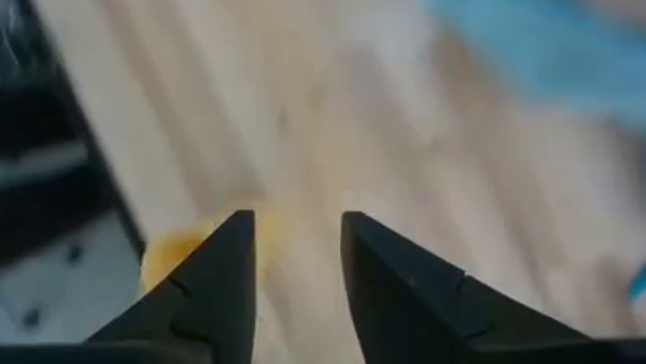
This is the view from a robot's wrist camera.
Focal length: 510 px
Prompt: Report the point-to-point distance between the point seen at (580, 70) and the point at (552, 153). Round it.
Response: 6 cm

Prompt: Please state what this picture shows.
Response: The picture shows a blurred, tilted view of a light wooden surface with a yellow item and blue material on it, seen past two dark gripper fingers.

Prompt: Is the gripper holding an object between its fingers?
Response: No, the gripper is not holding anything.

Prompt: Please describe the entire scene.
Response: A pale wood-grained surface fills most of the view, with a yellow item partly hidden behind the left finger of a dark gripper and a light blue material at the upper right. A dark area with grey patches lies beyond the surface's edge on the left. The background is considerably blurred.

